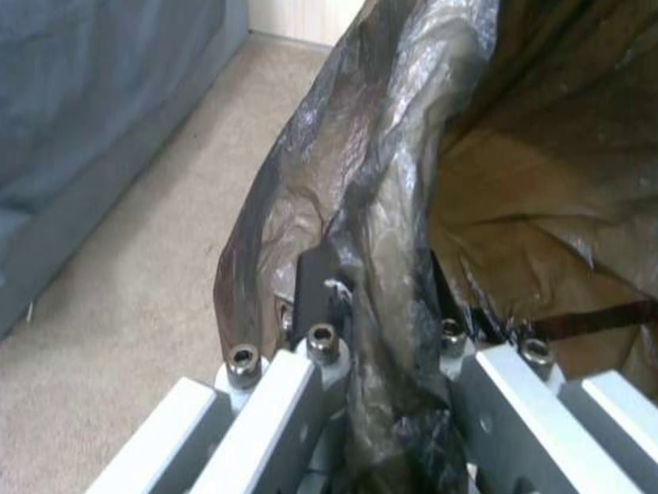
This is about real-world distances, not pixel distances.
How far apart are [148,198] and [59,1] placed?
10.04 inches

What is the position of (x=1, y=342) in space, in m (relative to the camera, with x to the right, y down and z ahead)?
(-0.408, 0.090, 0.461)

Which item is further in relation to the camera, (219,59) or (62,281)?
(219,59)

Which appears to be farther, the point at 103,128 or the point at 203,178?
the point at 203,178

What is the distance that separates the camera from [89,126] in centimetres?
46.4

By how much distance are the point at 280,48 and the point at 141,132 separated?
15.59 inches

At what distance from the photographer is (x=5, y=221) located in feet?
1.20

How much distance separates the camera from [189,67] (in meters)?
0.64

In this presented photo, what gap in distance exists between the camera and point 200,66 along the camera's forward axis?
732 millimetres

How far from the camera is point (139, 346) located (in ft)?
1.53

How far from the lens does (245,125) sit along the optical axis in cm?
73.0

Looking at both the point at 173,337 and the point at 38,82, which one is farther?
the point at 173,337

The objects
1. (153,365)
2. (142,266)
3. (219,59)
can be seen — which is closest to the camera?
(153,365)

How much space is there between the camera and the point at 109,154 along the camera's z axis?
56.1 centimetres

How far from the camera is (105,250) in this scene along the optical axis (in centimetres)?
54.9

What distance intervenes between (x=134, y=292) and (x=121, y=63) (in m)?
0.23

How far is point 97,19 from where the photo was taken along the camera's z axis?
1.466ft

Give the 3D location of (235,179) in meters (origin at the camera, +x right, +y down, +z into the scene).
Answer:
(-0.155, -0.084, 0.644)

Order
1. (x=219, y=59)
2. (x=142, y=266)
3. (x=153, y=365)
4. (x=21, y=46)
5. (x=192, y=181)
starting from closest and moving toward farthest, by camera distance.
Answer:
(x=21, y=46), (x=153, y=365), (x=142, y=266), (x=192, y=181), (x=219, y=59)

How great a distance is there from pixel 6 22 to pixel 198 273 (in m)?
0.29

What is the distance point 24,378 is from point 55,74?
266mm

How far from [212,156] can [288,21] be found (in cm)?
35.7

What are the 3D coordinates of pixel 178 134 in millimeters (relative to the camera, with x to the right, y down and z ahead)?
(-279, -156, 711)
